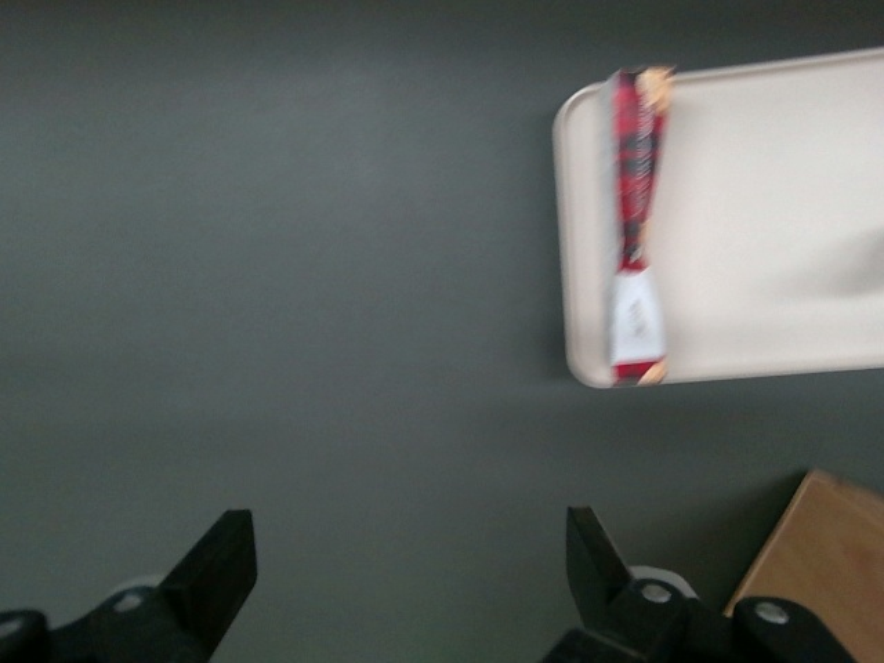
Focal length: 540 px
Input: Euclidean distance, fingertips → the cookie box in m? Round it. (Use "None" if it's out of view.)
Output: 0.34
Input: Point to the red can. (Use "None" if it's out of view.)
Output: None
